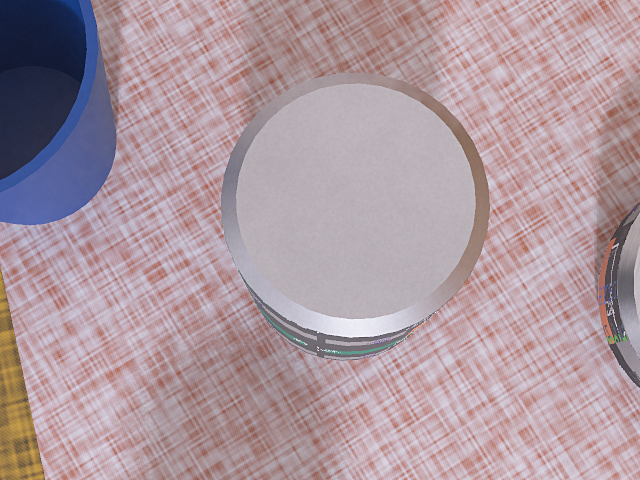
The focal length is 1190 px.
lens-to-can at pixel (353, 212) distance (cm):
28.6
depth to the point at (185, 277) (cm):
40.7
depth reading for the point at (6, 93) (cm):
41.2
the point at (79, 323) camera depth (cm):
40.4
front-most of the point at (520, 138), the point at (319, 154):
point at (319, 154)
